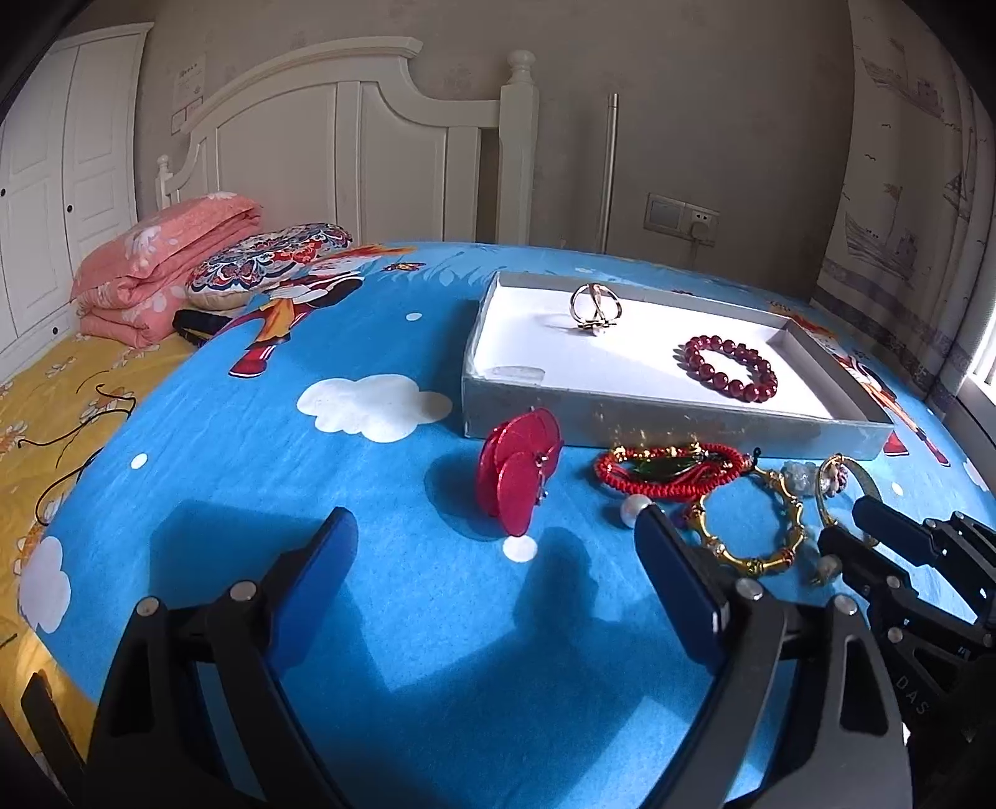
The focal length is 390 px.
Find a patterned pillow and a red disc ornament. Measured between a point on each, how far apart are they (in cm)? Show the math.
Patterned pillow: pixel (254, 265), depth ≈ 54.8 cm
Red disc ornament: pixel (520, 453), depth ≈ 12.8 cm
Difference across the image ≈ 51.4 cm
Depth difference = 54.8 - 12.8 = 42.0 cm
Total distance = √(difference across the image² + depth difference²) = √(51.4² + 42.0²) = 66.4 cm
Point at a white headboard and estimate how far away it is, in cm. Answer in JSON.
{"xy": [327, 133], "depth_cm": 74.9}
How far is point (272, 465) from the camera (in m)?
0.16
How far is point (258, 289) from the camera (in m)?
0.55
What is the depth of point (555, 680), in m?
0.10
